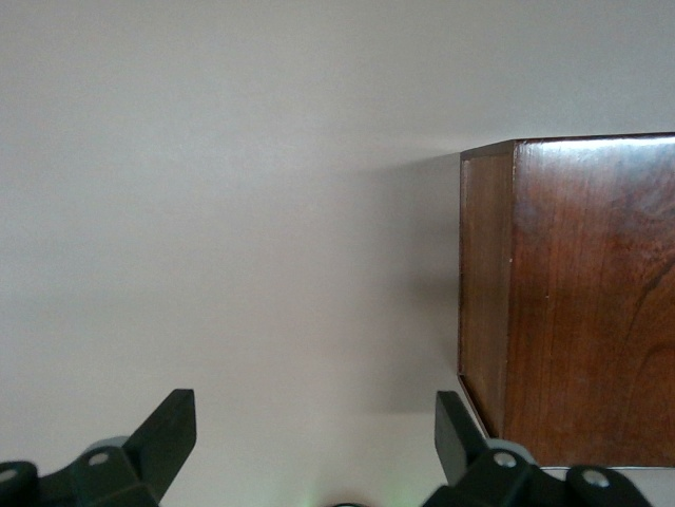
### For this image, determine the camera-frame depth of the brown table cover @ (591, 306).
The camera is separated from the brown table cover @ (591, 306) by 39.9 centimetres.

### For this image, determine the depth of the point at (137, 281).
The camera is separated from the point at (137, 281) by 64.1 centimetres.

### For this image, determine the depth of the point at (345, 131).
The camera is separated from the point at (345, 131) by 58.3 centimetres.

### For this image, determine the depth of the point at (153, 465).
The camera is separated from the point at (153, 465) by 12.4 centimetres.

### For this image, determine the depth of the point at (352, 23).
The camera is separated from the point at (352, 23) by 55.5 centimetres.

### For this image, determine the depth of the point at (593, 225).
The camera is separated from the point at (593, 225) by 38.4 centimetres.

